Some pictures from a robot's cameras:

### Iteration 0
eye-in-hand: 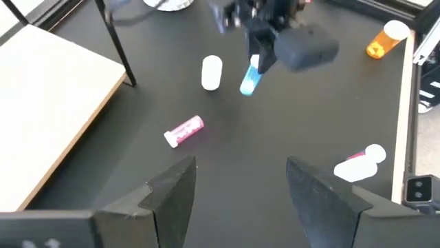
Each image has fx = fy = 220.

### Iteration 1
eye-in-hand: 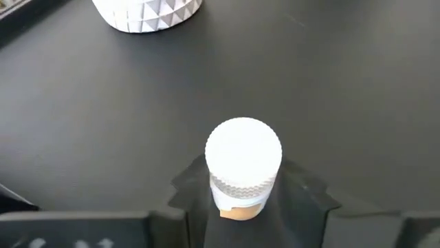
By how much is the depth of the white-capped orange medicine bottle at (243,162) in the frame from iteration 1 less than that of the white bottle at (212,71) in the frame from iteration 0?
279 mm
